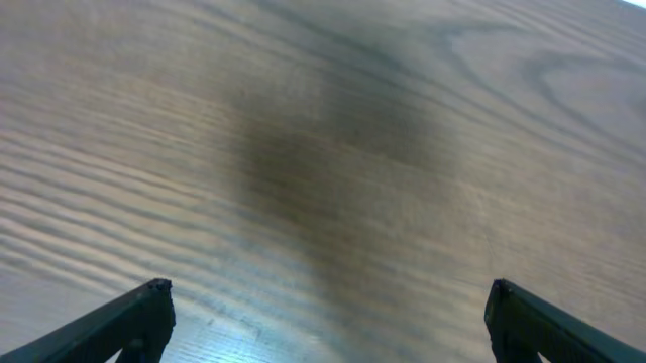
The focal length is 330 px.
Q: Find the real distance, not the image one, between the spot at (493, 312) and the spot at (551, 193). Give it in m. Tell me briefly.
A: Around 0.205 metres.
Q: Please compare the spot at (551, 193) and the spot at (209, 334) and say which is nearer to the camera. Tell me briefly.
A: The spot at (209, 334) is closer to the camera.
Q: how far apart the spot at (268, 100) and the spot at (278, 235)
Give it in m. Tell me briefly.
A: Roughly 0.097 metres.
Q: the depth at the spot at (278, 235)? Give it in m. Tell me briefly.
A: 0.220 metres.
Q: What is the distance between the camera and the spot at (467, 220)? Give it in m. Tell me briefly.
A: It's 0.237 metres away.
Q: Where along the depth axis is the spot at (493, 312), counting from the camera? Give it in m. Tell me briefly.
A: Maybe 0.090 metres.
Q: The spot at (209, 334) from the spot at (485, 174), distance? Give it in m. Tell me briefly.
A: About 0.222 metres, straight-line.
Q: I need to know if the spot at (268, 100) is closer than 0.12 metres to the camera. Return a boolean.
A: false
